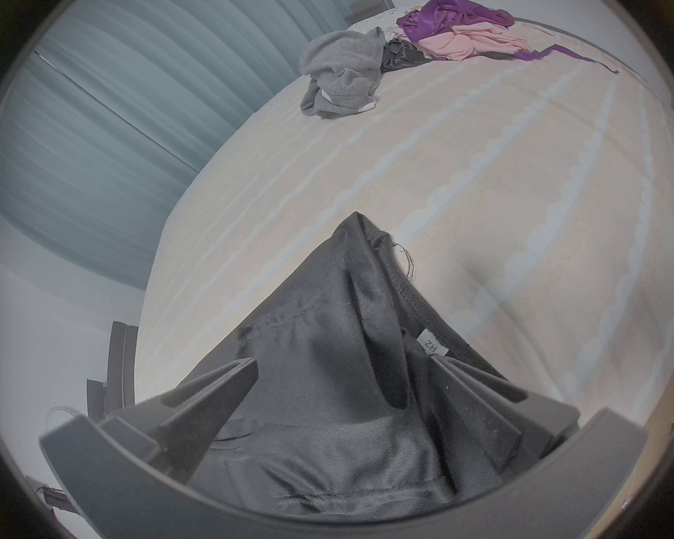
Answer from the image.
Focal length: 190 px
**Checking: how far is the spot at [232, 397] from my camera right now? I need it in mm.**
66 mm

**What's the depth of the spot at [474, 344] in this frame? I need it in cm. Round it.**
9 cm

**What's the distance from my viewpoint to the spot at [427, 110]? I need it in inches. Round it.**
7 in

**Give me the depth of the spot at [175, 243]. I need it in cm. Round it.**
54 cm

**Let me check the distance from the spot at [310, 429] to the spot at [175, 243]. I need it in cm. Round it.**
72 cm

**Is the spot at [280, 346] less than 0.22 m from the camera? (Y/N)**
Y

